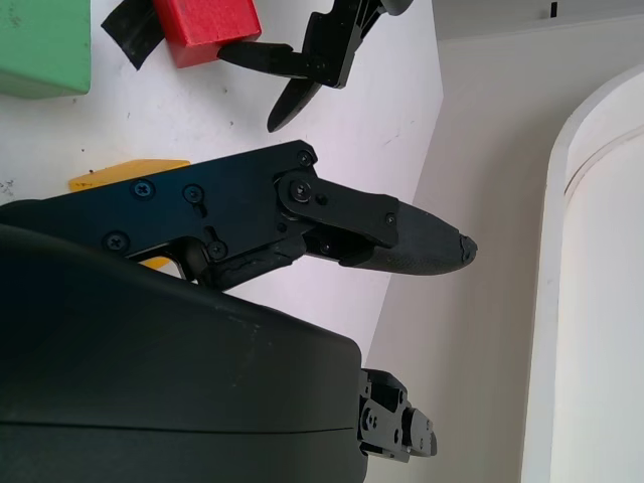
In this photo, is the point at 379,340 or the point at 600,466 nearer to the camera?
the point at 600,466

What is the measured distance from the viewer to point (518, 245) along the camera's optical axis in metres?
0.696

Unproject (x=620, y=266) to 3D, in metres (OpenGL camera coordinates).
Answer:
(0.462, -0.037, -0.624)

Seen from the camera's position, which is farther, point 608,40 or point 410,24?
point 608,40

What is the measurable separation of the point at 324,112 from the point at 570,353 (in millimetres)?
488

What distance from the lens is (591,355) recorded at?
56.6cm

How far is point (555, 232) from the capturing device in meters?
0.597

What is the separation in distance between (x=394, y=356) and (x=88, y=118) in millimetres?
558

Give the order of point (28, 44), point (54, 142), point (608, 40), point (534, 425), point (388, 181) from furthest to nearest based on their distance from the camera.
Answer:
1. point (608, 40)
2. point (388, 181)
3. point (534, 425)
4. point (54, 142)
5. point (28, 44)

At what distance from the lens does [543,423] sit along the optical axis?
463 millimetres

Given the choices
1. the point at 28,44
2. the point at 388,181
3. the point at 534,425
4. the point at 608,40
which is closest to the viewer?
the point at 28,44

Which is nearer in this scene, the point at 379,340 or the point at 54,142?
the point at 54,142

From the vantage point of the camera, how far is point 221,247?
8.2 cm

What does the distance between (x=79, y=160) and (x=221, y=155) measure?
109 millimetres

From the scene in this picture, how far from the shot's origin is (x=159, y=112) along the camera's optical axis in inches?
10.11

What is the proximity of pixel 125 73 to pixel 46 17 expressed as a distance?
0.278 feet

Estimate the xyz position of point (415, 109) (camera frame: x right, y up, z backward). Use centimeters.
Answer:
(15.3, 24.1, -71.4)

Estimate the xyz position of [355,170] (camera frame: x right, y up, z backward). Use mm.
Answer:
(33, 95, -521)

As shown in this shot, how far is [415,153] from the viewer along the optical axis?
0.741m

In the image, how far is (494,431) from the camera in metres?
0.560

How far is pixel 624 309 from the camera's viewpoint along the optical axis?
0.589 meters

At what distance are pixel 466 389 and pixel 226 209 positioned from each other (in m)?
0.610

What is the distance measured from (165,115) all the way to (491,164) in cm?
69.2
